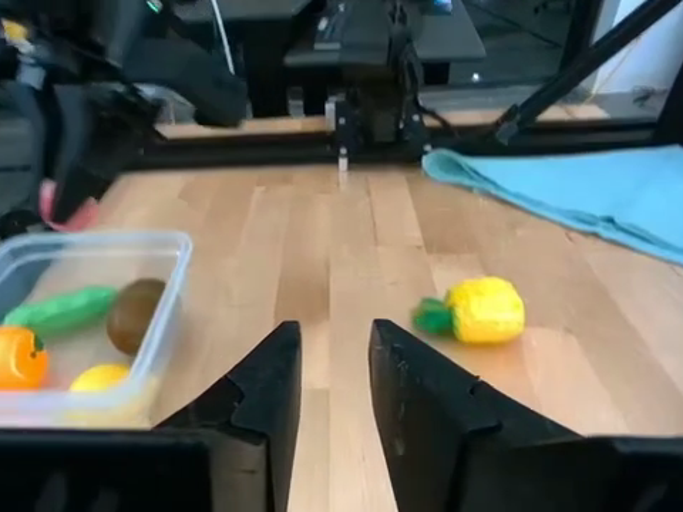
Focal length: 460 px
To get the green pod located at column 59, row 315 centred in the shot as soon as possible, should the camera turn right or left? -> left
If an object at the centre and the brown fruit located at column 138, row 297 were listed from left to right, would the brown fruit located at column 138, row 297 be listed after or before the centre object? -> before
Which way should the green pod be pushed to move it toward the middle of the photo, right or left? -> right
